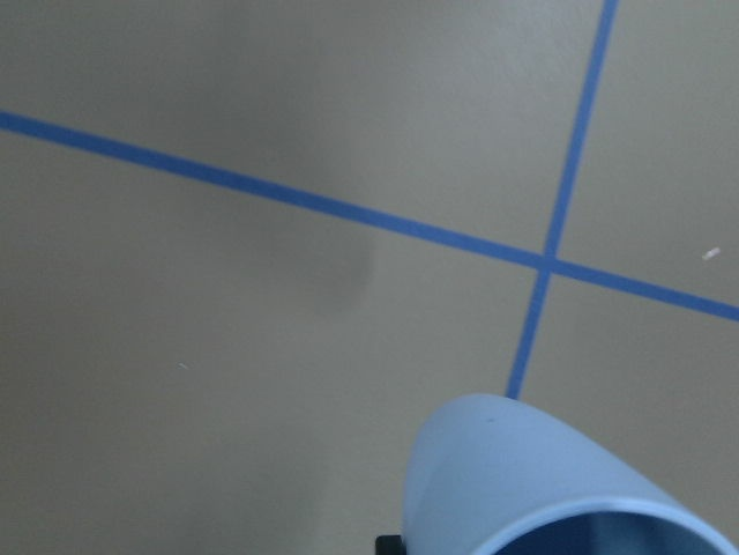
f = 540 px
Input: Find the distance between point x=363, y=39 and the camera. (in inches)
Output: 12.6 inches, roughly.
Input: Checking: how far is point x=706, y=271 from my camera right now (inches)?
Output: I'd estimate 14.7 inches.
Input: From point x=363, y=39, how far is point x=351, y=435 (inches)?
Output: Roughly 9.4 inches.
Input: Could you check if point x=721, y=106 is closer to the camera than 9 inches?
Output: Nope
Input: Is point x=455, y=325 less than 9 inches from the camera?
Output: Nope
